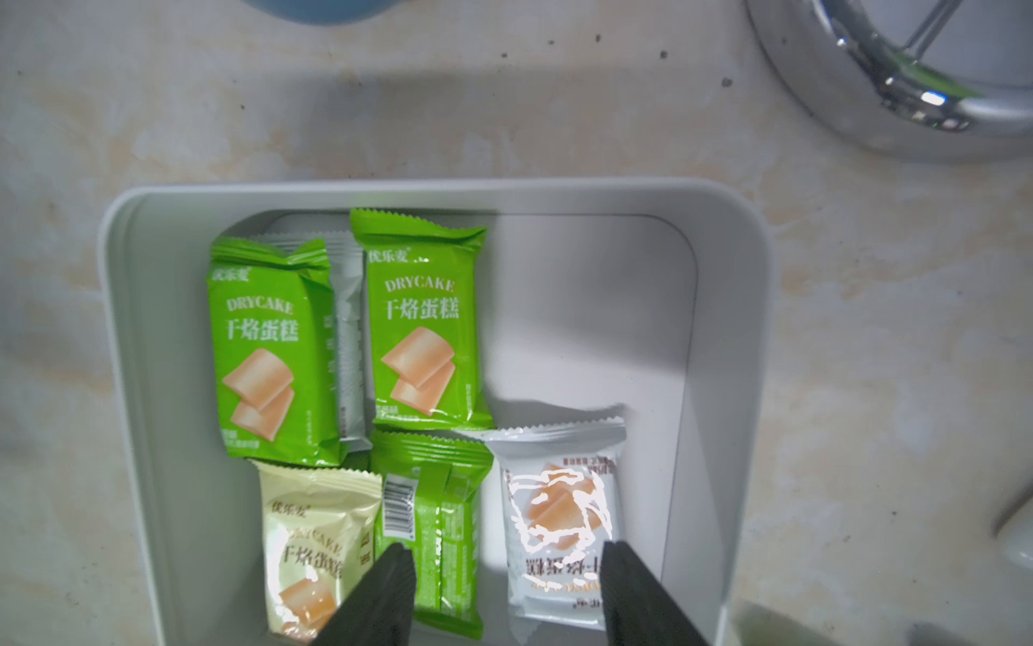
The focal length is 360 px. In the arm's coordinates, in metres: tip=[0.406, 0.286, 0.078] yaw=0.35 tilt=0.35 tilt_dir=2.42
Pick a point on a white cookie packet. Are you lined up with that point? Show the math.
White cookie packet: pixel (557, 463)
Spot straight below the gripper: (533, 455)
Gap right in the picture ≈ 0.010 m
Gap up in the picture ≈ -0.002 m
Picture right, in the arm's axes = (cos(yaw), sin(yaw)) = (cos(0.35), sin(0.35)) = (0.939, 0.343)
Picture up, in the arm's axes = (-sin(yaw), cos(yaw)) = (-0.343, 0.939)
Move = gap right * picture right + gap up * picture up = 0.010 * (0.939, 0.343) + (-0.002) * (-0.343, 0.939) = (0.010, 0.002) m
Goal = tip + move = (0.406, 0.286) + (0.010, 0.002) = (0.416, 0.288) m
Distance to move = sqrt(0.010^2 + 0.002^2) = 0.010 m
Lined up (within 0.02 m)? 0.010 < 0.02, so yes
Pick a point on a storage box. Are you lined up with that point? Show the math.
Storage box: pixel (625, 274)
Spot straight below the gripper: (533, 455)
Gap right in the picture ≈ 0.033 m
Gap up in the picture ≈ 0.065 m
Picture right, in the arm's axes = (cos(yaw), sin(yaw)) = (cos(0.35), sin(0.35)) = (0.939, 0.343)
Picture up, in the arm's axes = (-sin(yaw), cos(yaw)) = (-0.343, 0.939)
Move = gap right * picture right + gap up * picture up = 0.033 * (0.939, 0.343) + 0.065 * (-0.343, 0.939) = (0.009, 0.072) m
Goal = tip + move = (0.406, 0.286) + (0.009, 0.072) = (0.415, 0.358) m
Distance to move = sqrt(0.009^2 + 0.072^2) = 0.073 m
Lined up (within 0.02 m)? 0.073 >= 0.02, so no
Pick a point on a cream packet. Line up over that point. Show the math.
Cream packet: pixel (320, 505)
Spot straight below the gripper: (533, 455)
Gap right in the picture ≈ -0.082 m
Gap up in the picture ≈ -0.020 m
Picture right, in the arm's axes = (cos(yaw), sin(yaw)) = (cos(0.35), sin(0.35)) = (0.939, 0.343)
Picture up, in the arm's axes = (-sin(yaw), cos(yaw)) = (-0.343, 0.939)
Move = gap right * picture right + gap up * picture up = -0.082 * (0.939, 0.343) + (-0.020) * (-0.343, 0.939) = (-0.070, -0.047) m
Goal = tip + move = (0.406, 0.286) + (-0.070, -0.047) = (0.336, 0.239) m
Distance to move = sqrt((-0.070)^2 + (-0.047)^2) = 0.084 m
Lined up to begin with (within 0.02 m)? 0.084 >= 0.02, so no
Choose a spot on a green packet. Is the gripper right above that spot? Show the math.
Green packet: pixel (421, 257)
Spot straight below the gripper: (533, 455)
Gap right in the picture ≈ -0.040 m
Gap up in the picture ≈ 0.070 m
Picture right, in the arm's axes = (cos(yaw), sin(yaw)) = (cos(0.35), sin(0.35)) = (0.939, 0.343)
Picture up, in the arm's axes = (-sin(yaw), cos(yaw)) = (-0.343, 0.939)
Move = gap right * picture right + gap up * picture up = -0.040 * (0.939, 0.343) + 0.070 * (-0.343, 0.939) = (-0.062, 0.052) m
Goal = tip + move = (0.406, 0.286) + (-0.062, 0.052) = (0.344, 0.338) m
Distance to move = sqrt((-0.062)^2 + 0.052^2) = 0.081 m
Lined up (within 0.02 m)? 0.081 >= 0.02, so no
